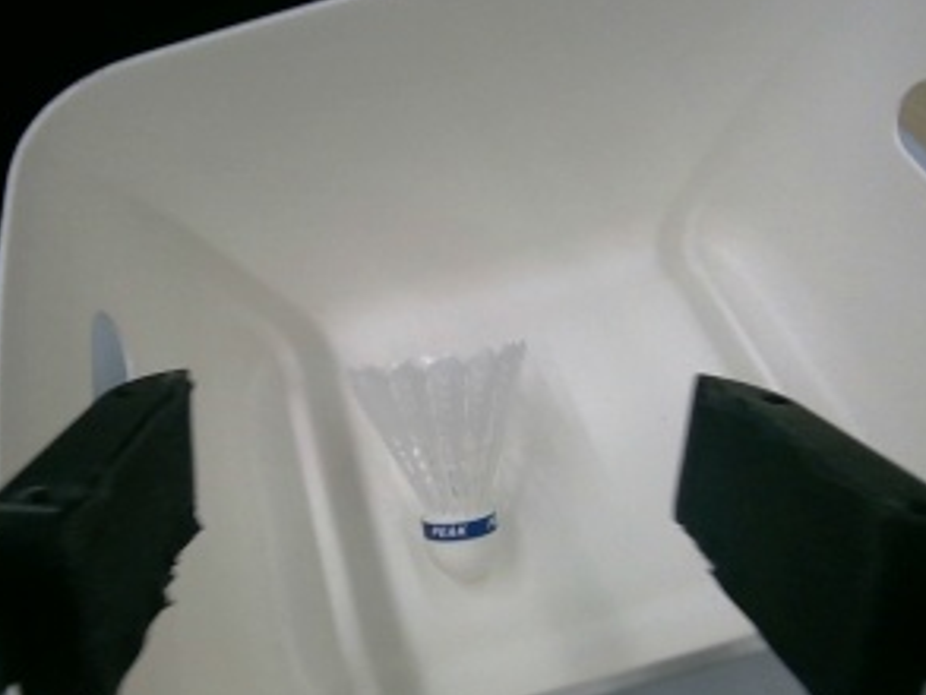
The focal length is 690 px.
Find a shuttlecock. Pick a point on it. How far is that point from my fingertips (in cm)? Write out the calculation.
Where the fingertips would meet: at (423, 399), depth ≈ 11.2 cm
Shuttlecock: at (431, 399), depth ≈ 28.5 cm
Ahead = object depth - fingertip depth = 28.5 - 11.2 = 17.3 cm
Right of the fingertips ≈ 1.7 cm
Down from the fingertips ≈ 1.0 cm
Straight-line distance = √(ahead² + right² + down²) = √(17.3² + 1.7² + 1.0²) = 17.4 cm
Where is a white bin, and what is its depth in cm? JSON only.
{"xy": [586, 169], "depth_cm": 27.5}
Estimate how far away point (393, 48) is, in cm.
21.6
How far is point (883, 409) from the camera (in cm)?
24.8
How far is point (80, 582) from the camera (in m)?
0.066
